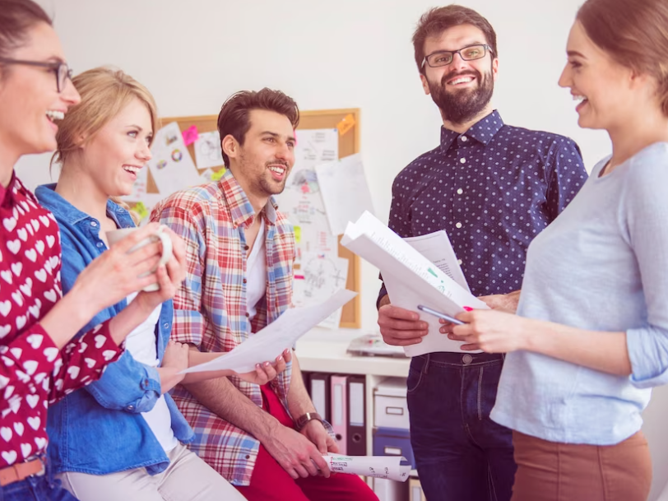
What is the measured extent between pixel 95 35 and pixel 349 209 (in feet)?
5.15

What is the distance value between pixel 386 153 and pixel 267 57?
72 centimetres

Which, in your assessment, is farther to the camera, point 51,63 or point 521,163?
point 521,163

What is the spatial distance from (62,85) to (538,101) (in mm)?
2130

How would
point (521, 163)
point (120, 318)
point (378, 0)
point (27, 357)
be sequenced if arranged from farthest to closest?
point (378, 0)
point (521, 163)
point (120, 318)
point (27, 357)

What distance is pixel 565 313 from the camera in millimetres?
1073

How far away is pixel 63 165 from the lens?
4.77 feet

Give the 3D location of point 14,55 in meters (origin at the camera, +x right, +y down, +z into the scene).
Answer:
(-0.49, -0.30, 1.01)

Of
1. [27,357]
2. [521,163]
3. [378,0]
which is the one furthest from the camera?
[378,0]

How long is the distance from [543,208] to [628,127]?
58 centimetres

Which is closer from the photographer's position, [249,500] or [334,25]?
[249,500]

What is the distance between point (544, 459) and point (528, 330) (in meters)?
0.21

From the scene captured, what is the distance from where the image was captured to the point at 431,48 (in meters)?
1.76

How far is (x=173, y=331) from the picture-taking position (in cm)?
175

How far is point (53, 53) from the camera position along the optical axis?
1060mm

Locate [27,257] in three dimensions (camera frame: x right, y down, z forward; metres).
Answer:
(-0.48, 0.01, 1.04)

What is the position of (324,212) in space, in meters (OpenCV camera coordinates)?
(-0.04, -0.17, 3.03)

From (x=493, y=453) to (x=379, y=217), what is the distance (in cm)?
154

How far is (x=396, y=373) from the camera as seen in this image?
8.41 feet

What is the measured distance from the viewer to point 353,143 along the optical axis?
3.00 m

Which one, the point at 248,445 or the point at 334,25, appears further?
the point at 334,25

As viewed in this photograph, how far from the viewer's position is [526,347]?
105 cm

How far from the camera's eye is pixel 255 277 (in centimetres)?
210
